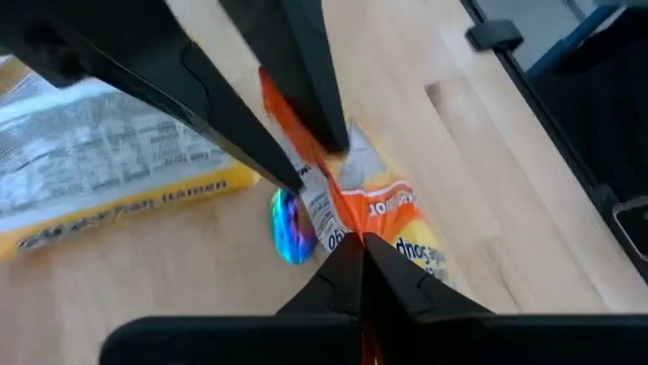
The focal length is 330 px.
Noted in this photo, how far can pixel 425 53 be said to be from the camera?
291mm

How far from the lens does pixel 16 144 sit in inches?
6.42

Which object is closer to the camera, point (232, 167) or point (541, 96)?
point (232, 167)

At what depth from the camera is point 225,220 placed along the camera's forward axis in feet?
0.684

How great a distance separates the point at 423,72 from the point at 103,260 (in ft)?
0.894

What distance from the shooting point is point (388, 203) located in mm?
118

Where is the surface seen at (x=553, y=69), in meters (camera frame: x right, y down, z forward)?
(0.499, -0.256, 0.714)

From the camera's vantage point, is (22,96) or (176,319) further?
(22,96)

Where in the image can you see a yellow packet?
(111, 173)

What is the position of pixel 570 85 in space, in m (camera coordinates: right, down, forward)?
(0.440, -0.180, 0.585)

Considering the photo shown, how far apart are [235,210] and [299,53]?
14.0cm

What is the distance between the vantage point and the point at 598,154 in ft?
1.663

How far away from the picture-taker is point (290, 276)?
0.204 metres

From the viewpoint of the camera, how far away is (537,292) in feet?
0.750

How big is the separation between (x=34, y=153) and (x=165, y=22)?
0.140 metres

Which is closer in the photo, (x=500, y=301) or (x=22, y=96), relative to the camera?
(x=22, y=96)

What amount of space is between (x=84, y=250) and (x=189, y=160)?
8.1cm

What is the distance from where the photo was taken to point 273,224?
0.207 meters
